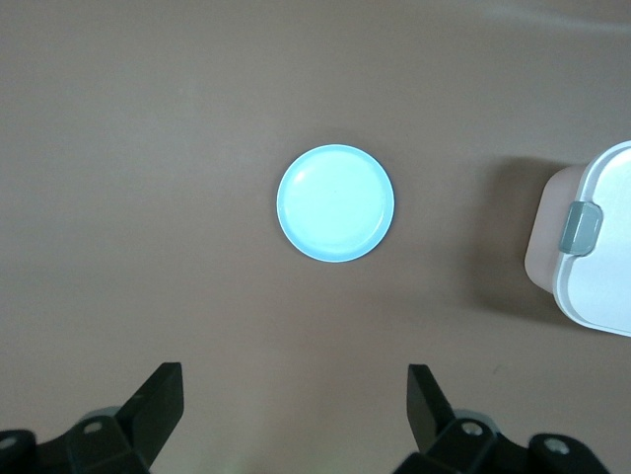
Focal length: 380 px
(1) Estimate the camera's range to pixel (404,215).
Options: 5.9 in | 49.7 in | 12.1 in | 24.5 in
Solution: 24.5 in
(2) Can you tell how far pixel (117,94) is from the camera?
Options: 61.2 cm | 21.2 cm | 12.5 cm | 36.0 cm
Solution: 61.2 cm
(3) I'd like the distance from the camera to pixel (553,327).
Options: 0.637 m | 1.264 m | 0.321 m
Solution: 0.637 m
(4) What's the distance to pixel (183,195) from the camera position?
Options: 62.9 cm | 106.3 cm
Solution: 62.9 cm
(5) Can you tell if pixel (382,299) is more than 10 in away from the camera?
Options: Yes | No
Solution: Yes
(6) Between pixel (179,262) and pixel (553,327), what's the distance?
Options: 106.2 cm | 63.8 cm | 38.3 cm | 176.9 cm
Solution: 63.8 cm
